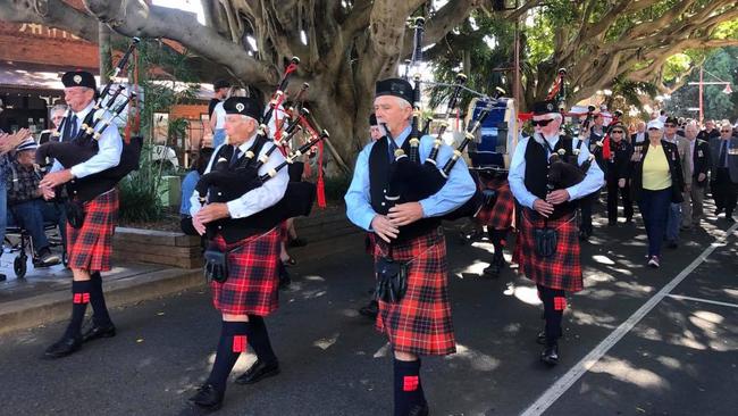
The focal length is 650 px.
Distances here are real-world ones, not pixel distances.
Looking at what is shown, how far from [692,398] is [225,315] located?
2.77 m

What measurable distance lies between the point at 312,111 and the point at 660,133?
483 centimetres

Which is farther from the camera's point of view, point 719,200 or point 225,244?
point 719,200

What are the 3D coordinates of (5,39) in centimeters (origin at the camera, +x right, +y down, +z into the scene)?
(-1015, -470, 1809)

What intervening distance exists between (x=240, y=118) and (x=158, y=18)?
3.95 meters

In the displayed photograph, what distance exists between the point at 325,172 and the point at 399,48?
3.15m

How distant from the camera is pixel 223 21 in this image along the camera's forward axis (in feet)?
30.5

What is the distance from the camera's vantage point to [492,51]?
1627 centimetres

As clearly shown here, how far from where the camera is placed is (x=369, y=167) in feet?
10.7

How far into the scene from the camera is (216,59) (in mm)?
7980

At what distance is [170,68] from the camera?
325 inches

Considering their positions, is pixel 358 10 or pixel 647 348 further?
pixel 358 10

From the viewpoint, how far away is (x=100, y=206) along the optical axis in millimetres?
4473

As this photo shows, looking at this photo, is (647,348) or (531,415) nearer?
(531,415)

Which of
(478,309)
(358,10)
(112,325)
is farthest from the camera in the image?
(358,10)

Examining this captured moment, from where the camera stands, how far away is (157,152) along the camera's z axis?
339 inches

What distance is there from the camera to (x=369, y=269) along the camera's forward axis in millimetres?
7457

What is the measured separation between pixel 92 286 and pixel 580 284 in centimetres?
338

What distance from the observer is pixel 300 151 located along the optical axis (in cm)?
378

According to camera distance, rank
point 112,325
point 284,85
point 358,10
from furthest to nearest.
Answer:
point 358,10 > point 112,325 > point 284,85

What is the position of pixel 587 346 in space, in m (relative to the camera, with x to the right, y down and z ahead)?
(1.61, 1.01, 4.77)

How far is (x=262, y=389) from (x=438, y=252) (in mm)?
1459

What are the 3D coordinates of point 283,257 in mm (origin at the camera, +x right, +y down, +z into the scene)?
(-932, 537, 7055)
